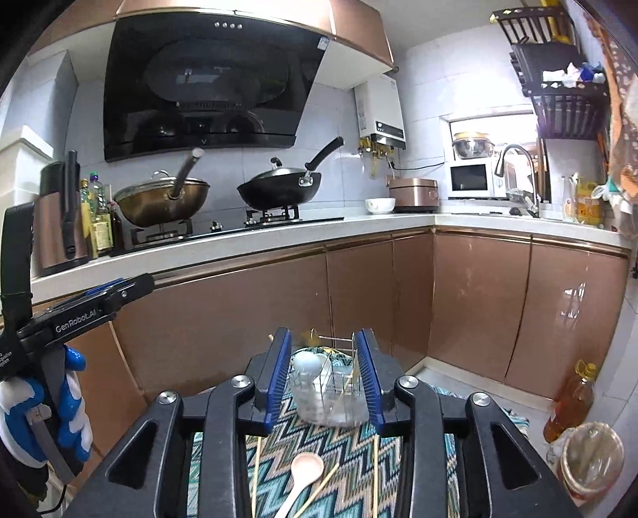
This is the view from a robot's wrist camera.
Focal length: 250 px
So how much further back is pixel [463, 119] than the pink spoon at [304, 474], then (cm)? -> 96.0
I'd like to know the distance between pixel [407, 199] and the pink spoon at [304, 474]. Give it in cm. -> 141.3
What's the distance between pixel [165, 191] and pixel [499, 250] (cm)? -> 113.4
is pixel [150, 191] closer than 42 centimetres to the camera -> No
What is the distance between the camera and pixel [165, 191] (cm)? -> 55.4
